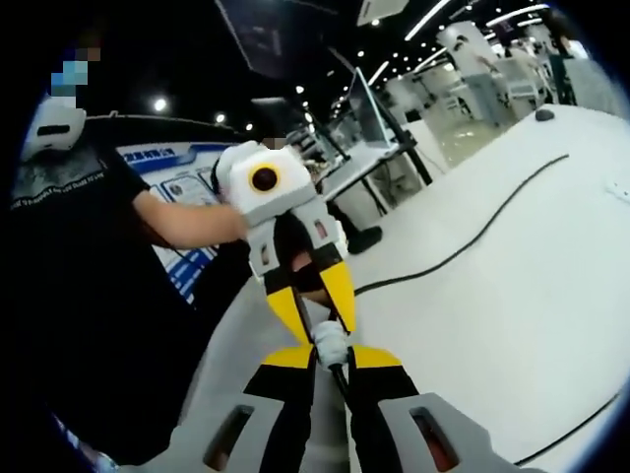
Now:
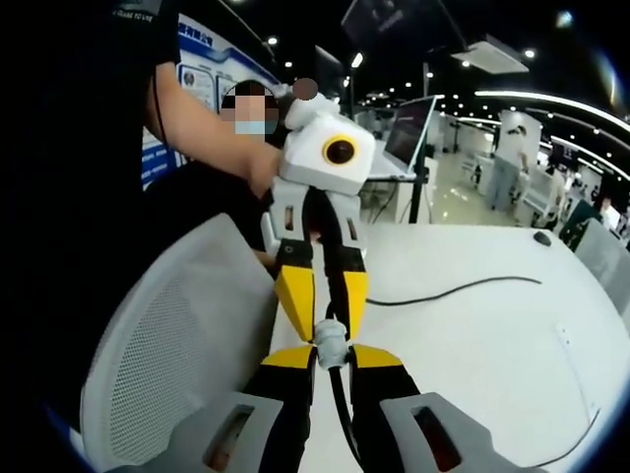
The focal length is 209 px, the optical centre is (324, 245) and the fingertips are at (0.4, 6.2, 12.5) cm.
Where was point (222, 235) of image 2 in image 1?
[259, 294]
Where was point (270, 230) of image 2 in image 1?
[254, 273]
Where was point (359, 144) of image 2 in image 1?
[273, 163]
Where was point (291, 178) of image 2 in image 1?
[256, 222]
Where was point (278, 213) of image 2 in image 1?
[255, 256]
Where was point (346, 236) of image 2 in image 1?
[316, 238]
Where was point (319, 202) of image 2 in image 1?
[289, 224]
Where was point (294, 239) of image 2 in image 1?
[272, 269]
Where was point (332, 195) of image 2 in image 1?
[295, 211]
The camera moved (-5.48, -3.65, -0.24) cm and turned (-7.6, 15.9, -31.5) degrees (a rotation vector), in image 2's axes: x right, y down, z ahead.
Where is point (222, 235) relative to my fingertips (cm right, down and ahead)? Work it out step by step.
Match in image 1: (259, 294)
Lens distortion: too large to triangulate
Depth ~ 31.8 cm
Right of the camera ~ -16.8 cm
Down from the camera ~ -1.7 cm
From the fingertips = (right, down, depth) - fingertips = (-16.8, -1.7, 31.8) - (0.4, 6.2, 12.5) = (-17.2, -7.9, 19.3) cm
Is that point where the fingertips would close? no
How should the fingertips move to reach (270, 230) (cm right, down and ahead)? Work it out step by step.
Match in image 1: (254, 273)
Lens distortion: small
Corrected for the turn = (254, 273) rotated by (7.6, -15.9, 31.5) degrees = (186, 184)
Disparity in x = 186 - 270 = -84 px
Pixels from centre = 186 - 324 = -138 px
Depth = (focal length * move right - pixels from centre * move ahead) / disparity = (209 * (-5.48) - (-138) * (-0.24)) / (-84) = (-1145.32 - 33.12) / (-84) = -1178.44 / (-84) = 14.0 cm
Right of the camera = (x - centre x) * depth / focal length = (270 - 324) * 14.0 / 209 = -3.6 cm
Down from the camera = (y - centre y) * depth / focal length = (230 - 245) * 14.0 / 209 = -1.0 cm
From the fingertips = (right, down, depth) - fingertips = (-3.6, -1.0, 14.0) - (0.4, 6.2, 12.5) = (-4.0, -7.2, 1.5) cm
Is that point where the fingertips would close? no
